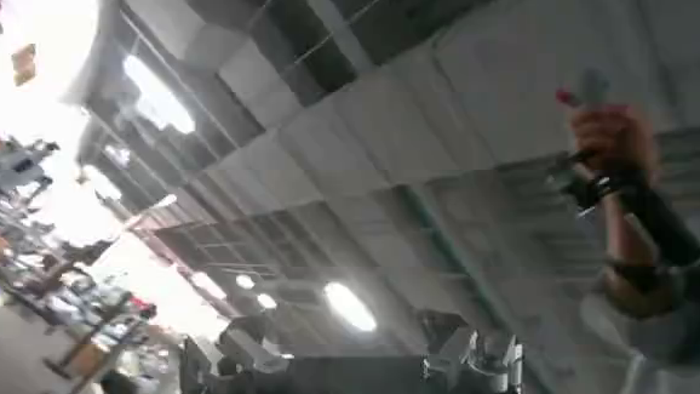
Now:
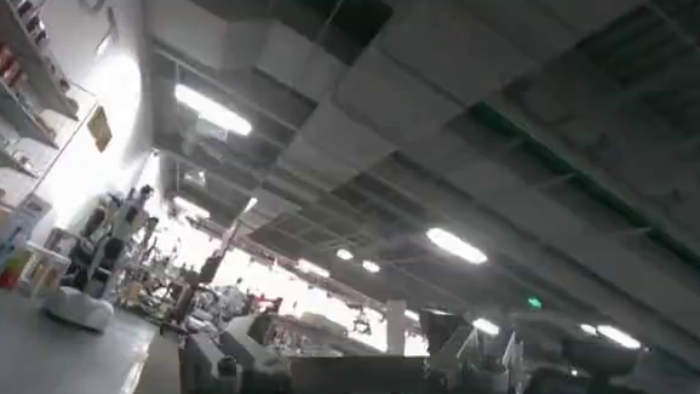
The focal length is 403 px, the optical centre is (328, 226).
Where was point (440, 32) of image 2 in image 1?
[390, 111]
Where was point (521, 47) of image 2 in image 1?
[451, 152]
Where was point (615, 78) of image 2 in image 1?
[518, 206]
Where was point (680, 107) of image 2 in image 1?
[557, 248]
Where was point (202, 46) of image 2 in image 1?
[171, 32]
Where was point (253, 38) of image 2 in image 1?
[224, 46]
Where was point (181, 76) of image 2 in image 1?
[137, 50]
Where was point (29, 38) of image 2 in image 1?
out of view
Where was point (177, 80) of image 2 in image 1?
[133, 52]
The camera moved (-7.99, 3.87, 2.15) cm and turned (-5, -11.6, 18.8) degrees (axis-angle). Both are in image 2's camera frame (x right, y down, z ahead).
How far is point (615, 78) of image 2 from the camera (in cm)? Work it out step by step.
Same point in image 1: (518, 206)
Lens distortion: small
Corrected for the turn = (518, 206) rotated by (5, 11.6, -18.8) degrees = (606, 82)
Disparity in x = 606 - 615 = -9 px, too small to triangulate
Depth: about 342.6 cm
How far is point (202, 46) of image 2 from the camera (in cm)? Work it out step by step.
Same point in image 1: (171, 32)
Lens distortion: small
Corrected for the turn = (171, 32) rotated by (5, 11.6, -18.8) degrees = (197, 50)
Disparity in x = 197 - 202 = -5 px, too small to triangulate
Depth: about 474.4 cm
